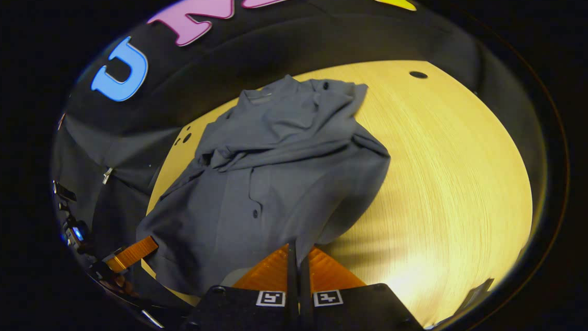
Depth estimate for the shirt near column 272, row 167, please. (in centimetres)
31
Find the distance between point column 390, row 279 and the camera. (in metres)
0.13
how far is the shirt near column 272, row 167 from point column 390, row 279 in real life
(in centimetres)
29
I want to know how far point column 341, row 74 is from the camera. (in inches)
17
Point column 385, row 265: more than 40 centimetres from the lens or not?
No
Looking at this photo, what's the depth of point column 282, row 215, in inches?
10
